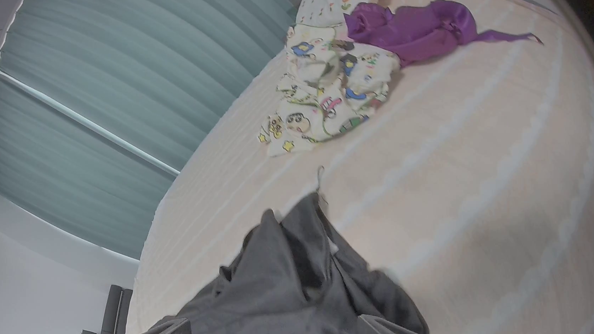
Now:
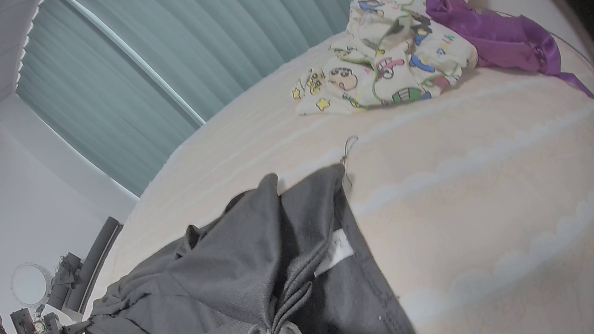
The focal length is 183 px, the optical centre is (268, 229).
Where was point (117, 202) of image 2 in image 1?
[116, 269]
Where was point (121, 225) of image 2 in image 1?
[127, 290]
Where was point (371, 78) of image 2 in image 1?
[319, 117]
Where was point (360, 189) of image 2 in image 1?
[334, 210]
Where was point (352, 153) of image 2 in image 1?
[322, 181]
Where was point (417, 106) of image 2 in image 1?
[360, 130]
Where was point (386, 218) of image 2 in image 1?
[357, 226]
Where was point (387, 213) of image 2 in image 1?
[357, 222]
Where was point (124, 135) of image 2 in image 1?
[105, 203]
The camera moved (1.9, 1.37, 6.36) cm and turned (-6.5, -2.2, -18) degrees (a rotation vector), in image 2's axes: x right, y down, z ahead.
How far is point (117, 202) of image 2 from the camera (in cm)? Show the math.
Match in image 1: (116, 269)
Lens distortion: too large to triangulate
Depth by eye: about 196.6 cm
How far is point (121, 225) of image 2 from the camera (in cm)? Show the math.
Match in image 1: (127, 290)
Lens distortion: too large to triangulate
Depth by eye: about 191.1 cm
